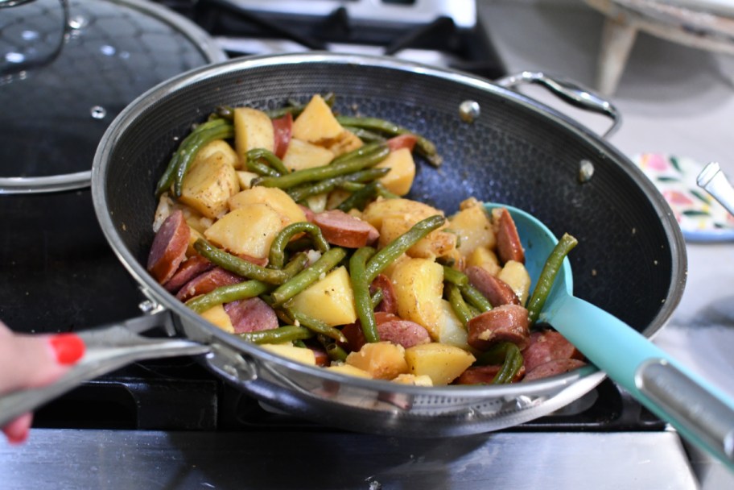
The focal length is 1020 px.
Input: Q: distance between the helper handle on pan seen at [567, 94] and the green bean seen at [323, 170]?
Output: 142 mm
Input: depth of the helper handle on pan seen at [567, 94]
Output: 562 mm
Input: I'm wondering how far the browned sausage slice seen at [388, 331] is from the diced potato chunk seen at [404, 221].
Output: 67 mm
Input: What depth does the camera see the diced potato chunk seen at [404, 221] at?
Output: 518 mm
